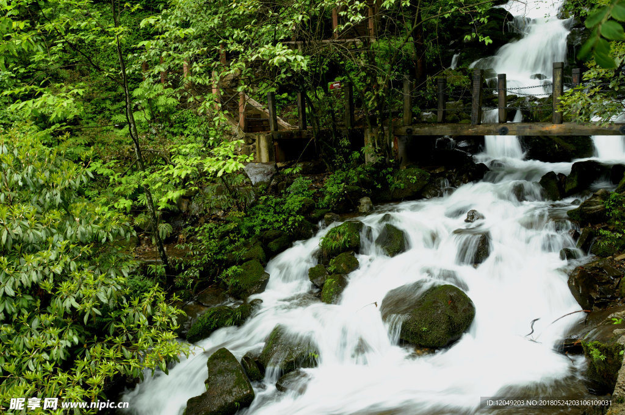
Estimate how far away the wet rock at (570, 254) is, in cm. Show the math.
Edges: (559, 253), (580, 253)
Physical size: about 34.6 cm
Size in the image = 580 - 559 = 21 px
Focal length: about 430 px
Distance from the camera = focal length * physical size / size in the image = 430 * 34.6 / 21 = 708.5 cm
